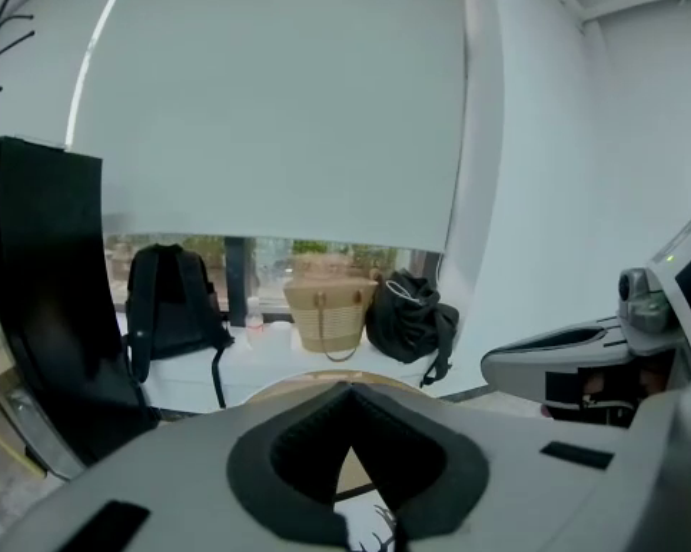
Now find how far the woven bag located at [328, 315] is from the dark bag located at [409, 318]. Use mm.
Around 276 mm.
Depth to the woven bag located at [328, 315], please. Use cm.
Around 72.2 cm.
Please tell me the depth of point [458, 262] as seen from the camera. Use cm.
Around 84.3 cm.
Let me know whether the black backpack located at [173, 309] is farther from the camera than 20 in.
Yep.
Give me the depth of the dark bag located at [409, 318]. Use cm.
Around 70.1 cm.
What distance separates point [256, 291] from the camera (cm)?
Around 95.2 cm.
